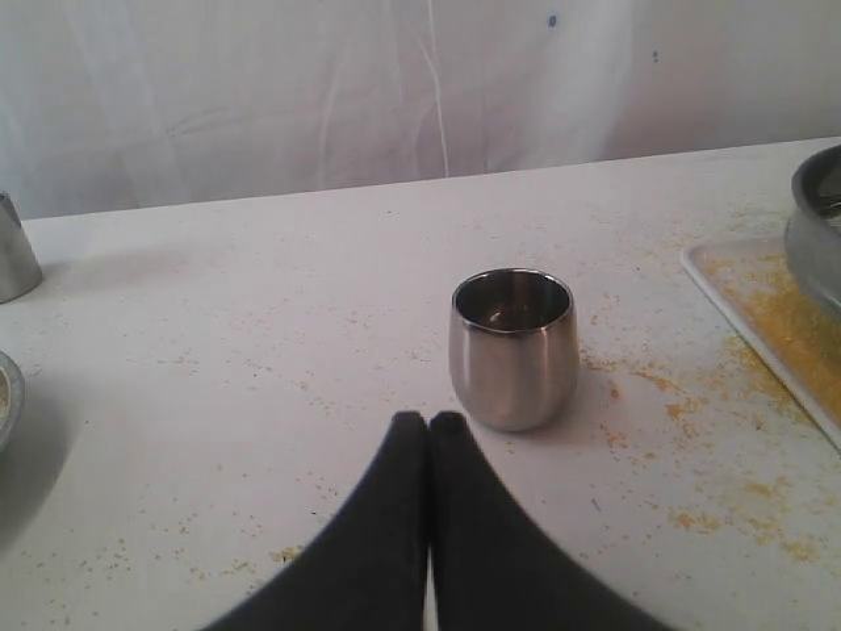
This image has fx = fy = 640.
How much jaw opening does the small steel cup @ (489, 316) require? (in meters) about 0.070 m
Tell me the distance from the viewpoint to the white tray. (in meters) about 0.512 m
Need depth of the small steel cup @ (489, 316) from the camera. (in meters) about 0.388 m
